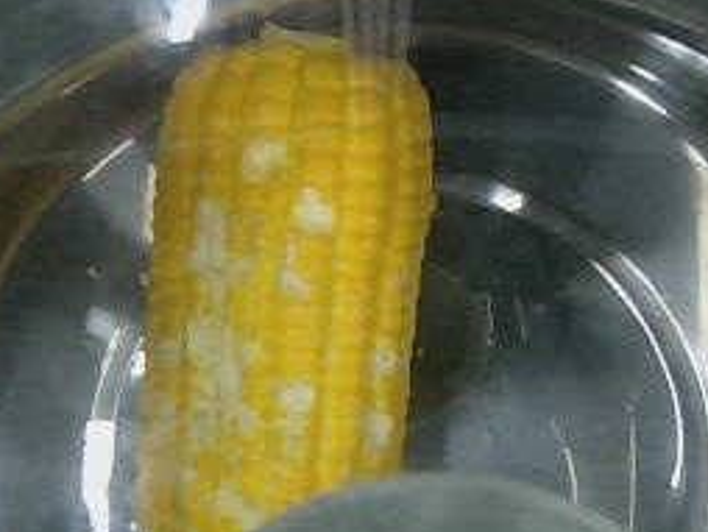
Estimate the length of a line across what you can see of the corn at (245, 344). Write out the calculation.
Physical size ≈ 4.6 cm
Endpoints: (148, 339), (407, 353)
Apparent size = √((407 − 148)² + (353 − 339)²) = 259 px
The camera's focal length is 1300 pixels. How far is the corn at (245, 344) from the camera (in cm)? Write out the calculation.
Depth = focal length × physical size ÷ apparent size = 1300 × 4.6 ÷ 259 = 23.1 cm
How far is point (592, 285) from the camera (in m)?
0.28
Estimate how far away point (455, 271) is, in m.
0.28
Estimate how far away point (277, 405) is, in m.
0.22
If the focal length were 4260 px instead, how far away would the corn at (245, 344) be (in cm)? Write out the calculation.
Depth = focal length × physical size ÷ apparent size = 4260 × 4.6 ÷ 259 = 75.7 cm
